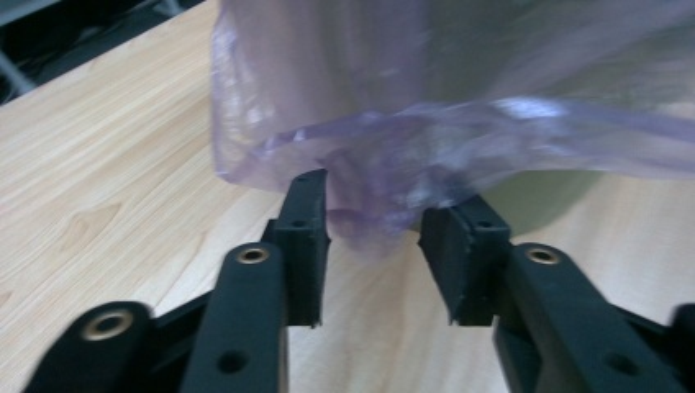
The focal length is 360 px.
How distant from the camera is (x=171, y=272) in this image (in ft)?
0.603

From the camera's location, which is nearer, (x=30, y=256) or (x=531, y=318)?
(x=531, y=318)

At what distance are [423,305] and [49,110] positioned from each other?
12.66 inches

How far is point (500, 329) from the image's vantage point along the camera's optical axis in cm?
7.7

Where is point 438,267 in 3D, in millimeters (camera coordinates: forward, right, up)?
(99, 25, -20)

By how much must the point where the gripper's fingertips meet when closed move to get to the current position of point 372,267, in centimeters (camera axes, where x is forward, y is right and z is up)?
(6.3, 0.3, -2.8)

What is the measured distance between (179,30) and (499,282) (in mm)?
382

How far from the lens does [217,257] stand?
0.187 meters

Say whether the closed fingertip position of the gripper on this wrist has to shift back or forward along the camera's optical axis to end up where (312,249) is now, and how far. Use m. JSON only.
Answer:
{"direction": "back", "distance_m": 0.035}

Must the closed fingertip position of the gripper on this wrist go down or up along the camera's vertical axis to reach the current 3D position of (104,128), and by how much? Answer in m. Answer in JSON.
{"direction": "up", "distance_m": 0.058}

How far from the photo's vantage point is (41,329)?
0.560 ft

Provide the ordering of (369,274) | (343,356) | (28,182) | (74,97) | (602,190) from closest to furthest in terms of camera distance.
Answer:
(343,356) < (369,274) < (602,190) < (28,182) < (74,97)

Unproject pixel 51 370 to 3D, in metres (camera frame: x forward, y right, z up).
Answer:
(0.049, -0.041, -0.024)

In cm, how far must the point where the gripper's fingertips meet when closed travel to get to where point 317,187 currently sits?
2.6

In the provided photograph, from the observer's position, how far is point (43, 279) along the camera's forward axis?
0.188 metres

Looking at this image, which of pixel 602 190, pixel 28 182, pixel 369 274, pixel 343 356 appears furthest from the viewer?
pixel 28 182

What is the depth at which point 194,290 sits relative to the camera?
0.580 feet

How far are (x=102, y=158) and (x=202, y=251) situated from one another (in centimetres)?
11.9

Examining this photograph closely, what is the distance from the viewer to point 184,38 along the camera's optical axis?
0.339m

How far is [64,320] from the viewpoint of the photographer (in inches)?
6.81

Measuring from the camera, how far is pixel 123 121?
10.44 inches

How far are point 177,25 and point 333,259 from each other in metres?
0.315

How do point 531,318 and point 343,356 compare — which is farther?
point 343,356

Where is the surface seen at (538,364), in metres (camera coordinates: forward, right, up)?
(0.066, 0.036, -0.031)

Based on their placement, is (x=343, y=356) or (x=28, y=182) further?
(x=28, y=182)

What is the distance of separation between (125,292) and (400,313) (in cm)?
13.8

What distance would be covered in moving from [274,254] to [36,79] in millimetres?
2029
